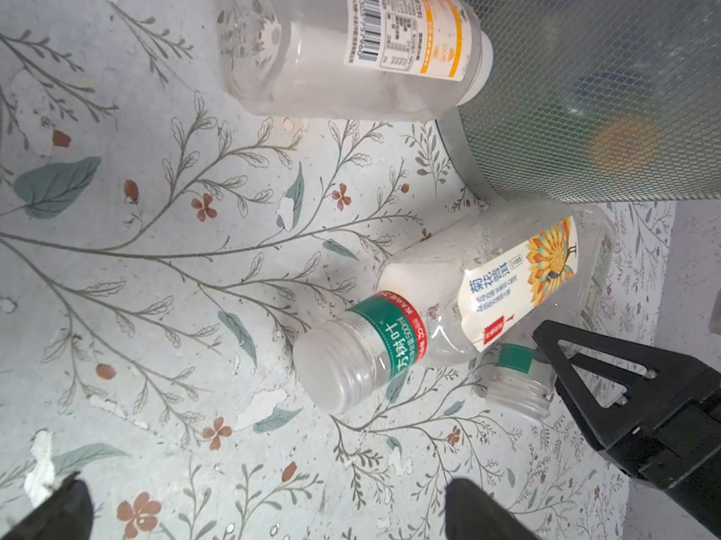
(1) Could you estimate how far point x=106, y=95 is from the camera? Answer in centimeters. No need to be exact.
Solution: 13 cm.
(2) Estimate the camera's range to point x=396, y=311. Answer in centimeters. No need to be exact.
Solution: 20 cm.
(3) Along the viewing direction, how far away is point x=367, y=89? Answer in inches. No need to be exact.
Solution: 7 in.
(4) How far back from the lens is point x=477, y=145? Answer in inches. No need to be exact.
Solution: 11 in.
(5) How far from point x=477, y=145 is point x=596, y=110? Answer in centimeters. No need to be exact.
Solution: 6 cm.
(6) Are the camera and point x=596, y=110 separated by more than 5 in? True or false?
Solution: True.
